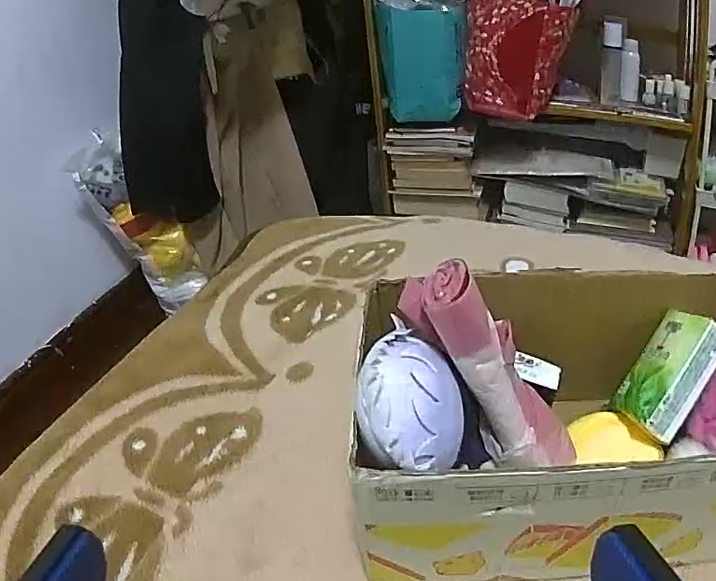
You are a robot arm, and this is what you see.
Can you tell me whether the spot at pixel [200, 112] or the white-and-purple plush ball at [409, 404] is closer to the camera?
the white-and-purple plush ball at [409, 404]
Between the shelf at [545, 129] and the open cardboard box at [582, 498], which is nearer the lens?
the open cardboard box
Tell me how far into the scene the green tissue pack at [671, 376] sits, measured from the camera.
approximately 29.2 cm
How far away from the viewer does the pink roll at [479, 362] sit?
approximately 24.8 cm
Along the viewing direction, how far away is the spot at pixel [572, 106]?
approximately 110.1 cm
